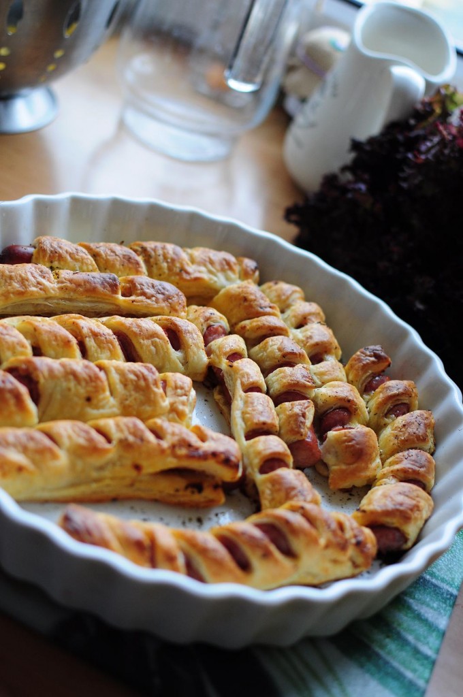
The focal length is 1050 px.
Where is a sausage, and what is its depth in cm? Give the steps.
Pixel: (306, 451)
Edges: (298, 467), (313, 429)
Span in pixels = √((313 − 298)² + (467 − 429)²) = 41 px
True span ≈ 2.1 cm
Depth = focal length × true span ÷ span in pixels = 1050 × 2.1 ÷ 41 = 53.8 cm
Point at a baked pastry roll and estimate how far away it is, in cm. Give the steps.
Pixel: (237, 545)
Edges: (59, 523), (374, 550)
Span in pixels = √((374 − 59)² + (550 − 523)²) = 316 px
True span ≈ 14.1 cm
Depth = focal length × true span ÷ span in pixels = 1050 × 14.1 ÷ 316 = 46.9 cm
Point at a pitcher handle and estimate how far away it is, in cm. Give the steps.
Pixel: (404, 92)
Edges: (395, 120), (410, 67)
Span in pixels = √((410 − 395)² + (120 − 67)²) = 55 px
True span ≈ 3.9 cm
Depth = focal length × true span ÷ span in pixels = 1050 × 3.9 ÷ 55 = 74.5 cm
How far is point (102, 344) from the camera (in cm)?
54.0
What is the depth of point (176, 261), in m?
0.620
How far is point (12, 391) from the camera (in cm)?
48.6
